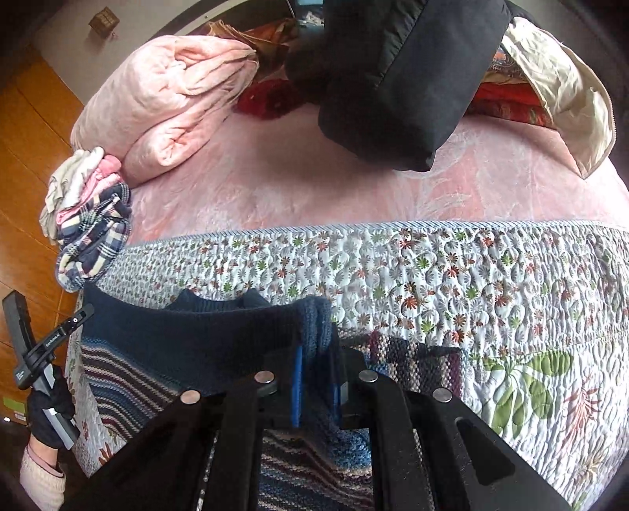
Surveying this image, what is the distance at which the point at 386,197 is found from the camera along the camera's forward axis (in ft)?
0.966

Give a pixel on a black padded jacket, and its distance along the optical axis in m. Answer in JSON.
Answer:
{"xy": [392, 79], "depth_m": 0.183}

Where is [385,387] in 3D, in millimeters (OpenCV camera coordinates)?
(23, 40, 71)

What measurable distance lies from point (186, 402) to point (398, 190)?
31.1 centimetres

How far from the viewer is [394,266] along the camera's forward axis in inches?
9.89

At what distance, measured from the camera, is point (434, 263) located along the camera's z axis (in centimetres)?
23.6

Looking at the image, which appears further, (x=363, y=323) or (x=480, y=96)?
(x=480, y=96)

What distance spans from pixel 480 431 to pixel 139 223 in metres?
0.708

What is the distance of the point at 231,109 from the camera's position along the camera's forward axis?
23.50 inches

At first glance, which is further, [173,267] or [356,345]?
[173,267]

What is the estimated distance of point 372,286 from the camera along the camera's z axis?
25.2 centimetres

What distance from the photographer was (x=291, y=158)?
1.301 ft

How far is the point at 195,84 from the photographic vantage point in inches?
16.06

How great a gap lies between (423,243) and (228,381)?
0.234 m

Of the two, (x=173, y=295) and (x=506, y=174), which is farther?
(x=173, y=295)

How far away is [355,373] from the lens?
0.082 meters

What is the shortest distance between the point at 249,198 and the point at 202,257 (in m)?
0.126

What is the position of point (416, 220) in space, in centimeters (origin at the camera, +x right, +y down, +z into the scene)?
(12.0, -5.6, 26.5)

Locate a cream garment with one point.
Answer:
(558, 90)
